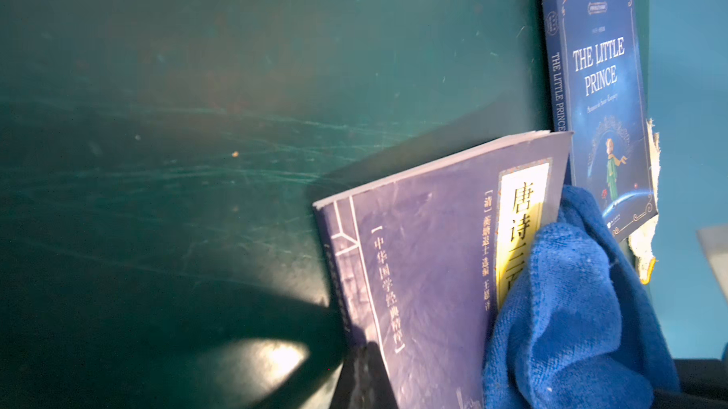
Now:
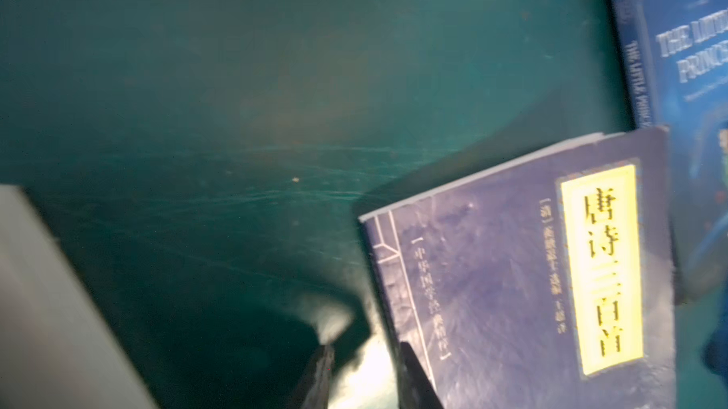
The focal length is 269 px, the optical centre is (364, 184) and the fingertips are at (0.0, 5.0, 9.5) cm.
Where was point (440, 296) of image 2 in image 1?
[397, 287]
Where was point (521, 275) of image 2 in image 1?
[463, 260]
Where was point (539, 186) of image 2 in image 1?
[487, 177]
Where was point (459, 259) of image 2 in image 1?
[414, 247]
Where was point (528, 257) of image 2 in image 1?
[470, 244]
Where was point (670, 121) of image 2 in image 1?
[577, 128]
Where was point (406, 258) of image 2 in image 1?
[365, 249]
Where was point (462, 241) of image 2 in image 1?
[418, 230]
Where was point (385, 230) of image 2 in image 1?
[344, 218]
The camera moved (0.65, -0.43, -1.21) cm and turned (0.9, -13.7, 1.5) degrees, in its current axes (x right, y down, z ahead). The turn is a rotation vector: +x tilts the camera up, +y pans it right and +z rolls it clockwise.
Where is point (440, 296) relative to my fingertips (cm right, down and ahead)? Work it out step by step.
Match in image 1: (397, 287)
Lens distortion: small
With the camera's turn undone = (397, 287) rotated by (-0.9, 13.7, -1.5) degrees = (469, 297)
Parallax in x = 469 - 440 = 29 px
Pixels from centre = 469 - 364 = 105 px
Depth = (focal length * move right - pixels from centre * move ahead) / parallax = (269 * 0.65 - 105 * (-1.21)) / 29 = (174.85 - (-127.05)) / 29 = 301.9 / 29 = 10.4 cm
Right of the camera: about 2.9 cm
Down from the camera: about 4.1 cm
Offset = (right, down, depth) - fingertips = (2.9, 4.1, 10.4) - (0.0, 5.0, 9.5) = (2.9, -0.9, 0.9) cm
Would closing now pinch that exact spot? maybe
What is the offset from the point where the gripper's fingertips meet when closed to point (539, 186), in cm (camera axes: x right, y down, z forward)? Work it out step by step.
Match in image 1: (487, 177)
Lens distortion: small
With the camera's turn undone = (487, 177) rotated by (-0.9, 13.7, -1.5) degrees = (576, 176)
Parallax in x = 576 - 539 = 37 px
Pixels from centre = 576 - 364 = 212 px
Depth = (focal length * move right - pixels from centre * move ahead) / parallax = (269 * 0.65 - 212 * (-1.21)) / 37 = (174.85 - (-256.52)) / 37 = 431.37 / 37 = 11.7 cm
Right of the camera = (x - centre x) * depth / focal length = (539 - 364) * 11.7 / 269 = 7.6 cm
Down from the camera = (y - centre y) * depth / focal length = (186 - 184) * 11.7 / 269 = 0.1 cm
Offset = (right, down, depth) - fingertips = (7.6, 0.1, 11.7) - (0.0, 5.0, 9.5) = (7.6, -4.9, 2.2) cm
Would closing now pinch that exact spot? no
